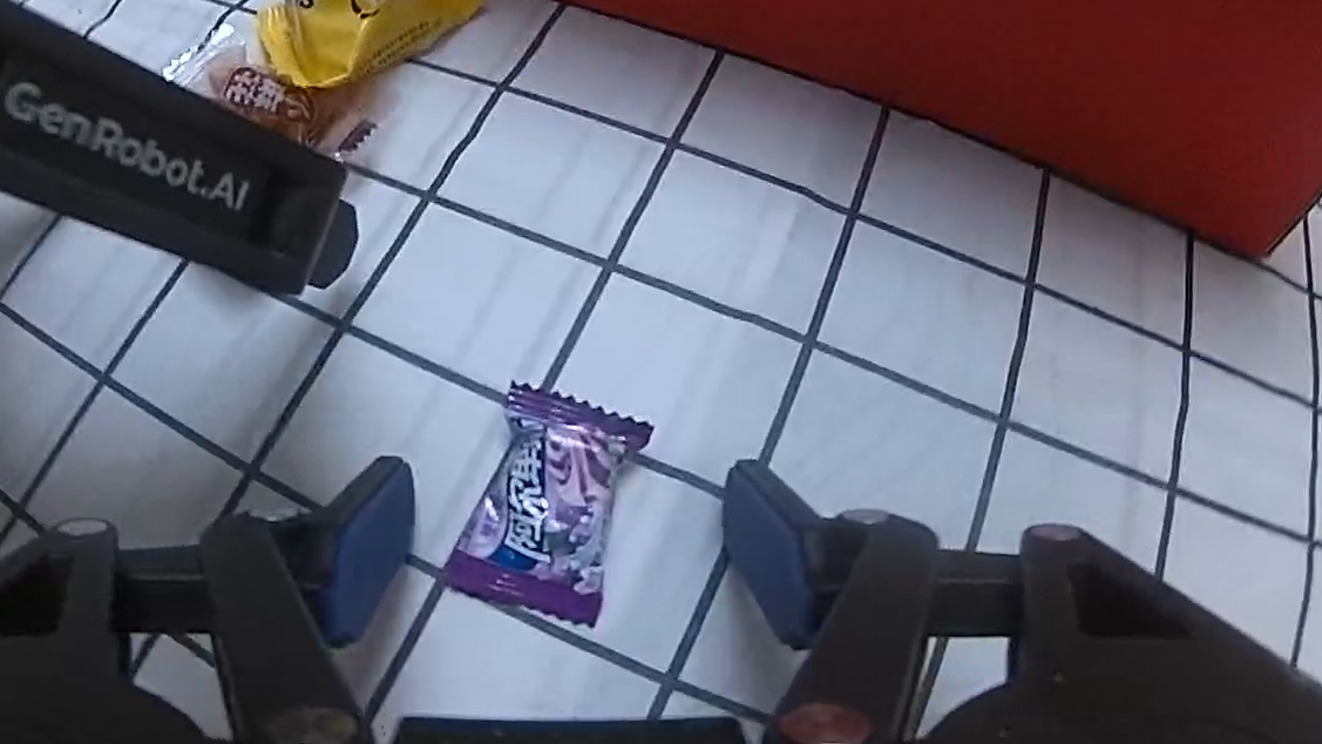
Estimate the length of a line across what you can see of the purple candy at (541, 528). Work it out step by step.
Actual size ≈ 4.1 cm
Opposite edges: (518, 604), (580, 402)
Size in pixels = sqrt((580 - 518)^2 + (604 - 402)^2) = 211 px
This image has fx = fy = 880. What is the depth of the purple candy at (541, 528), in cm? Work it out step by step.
Depth = focal length * actual size / size in pixels = 880 * 4.1 / 211 = 17.1 cm
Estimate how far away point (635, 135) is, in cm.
21.5
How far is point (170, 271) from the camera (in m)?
0.20
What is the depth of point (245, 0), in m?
0.25
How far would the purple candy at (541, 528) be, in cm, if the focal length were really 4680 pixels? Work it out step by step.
Depth = focal length * actual size / size in pixels = 4680 * 4.1 / 211 = 90.9 cm
